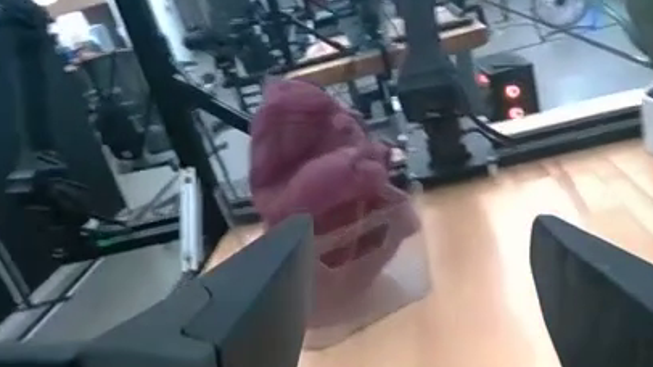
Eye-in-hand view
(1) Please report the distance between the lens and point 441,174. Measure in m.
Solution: ~0.720 meters
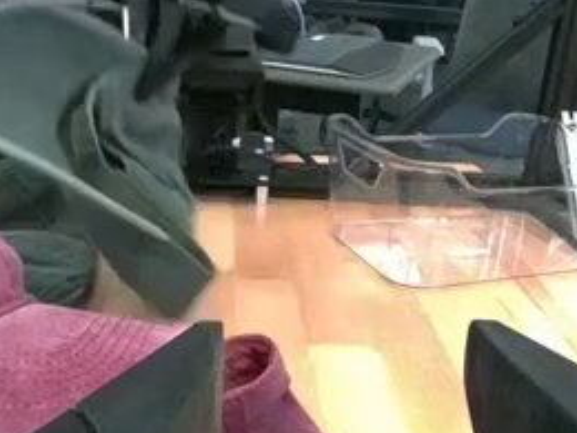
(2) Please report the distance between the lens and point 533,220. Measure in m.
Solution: ~0.595 meters
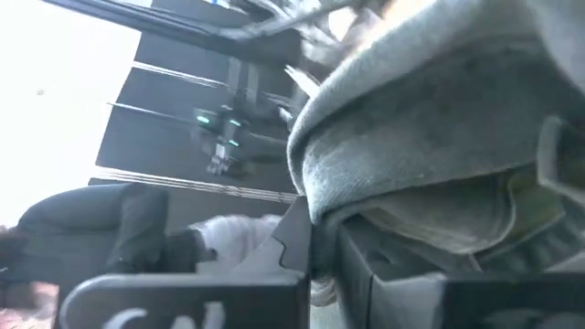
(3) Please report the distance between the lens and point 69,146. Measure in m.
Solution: ~2.294 meters
